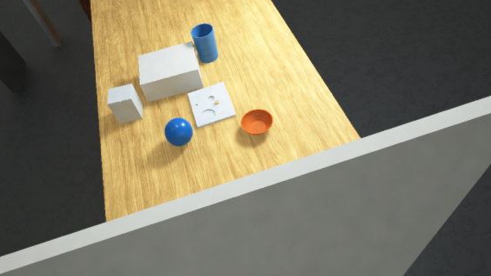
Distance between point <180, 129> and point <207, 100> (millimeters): 164
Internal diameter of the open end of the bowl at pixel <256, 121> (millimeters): 77
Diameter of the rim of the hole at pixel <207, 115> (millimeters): 44
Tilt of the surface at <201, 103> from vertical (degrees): 90
